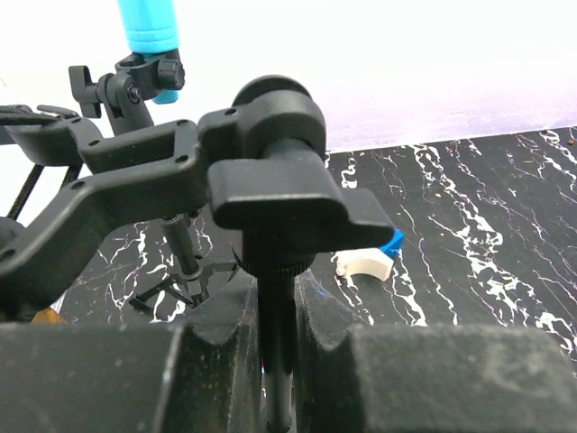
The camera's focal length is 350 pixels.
farther from lens, point [548, 34] or point [508, 284] ... point [548, 34]
farther from lens, point [438, 239] or point [51, 176] ... point [51, 176]
camera depth of point [458, 207] ... 475 mm
Euclidean distance point [51, 176] to point [548, 34] ... 735 mm
depth reading for point [154, 236] ... 470 mm
camera-to-point [405, 183] distance ... 513 mm
point [405, 183] / point [458, 207] distance ... 79 mm
